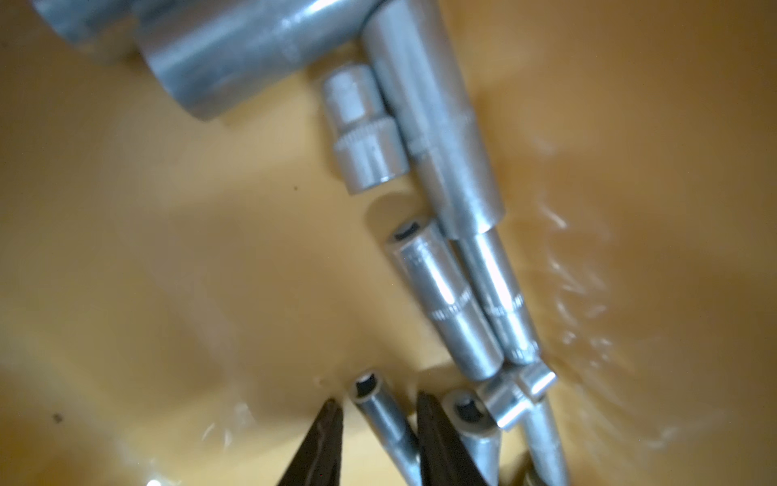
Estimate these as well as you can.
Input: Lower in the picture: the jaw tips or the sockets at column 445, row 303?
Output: the jaw tips
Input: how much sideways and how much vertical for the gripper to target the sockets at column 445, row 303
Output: 1.7cm to the right and 4.0cm up
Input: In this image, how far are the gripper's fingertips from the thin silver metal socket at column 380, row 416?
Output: about 1.0cm
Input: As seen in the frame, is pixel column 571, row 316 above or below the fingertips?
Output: above
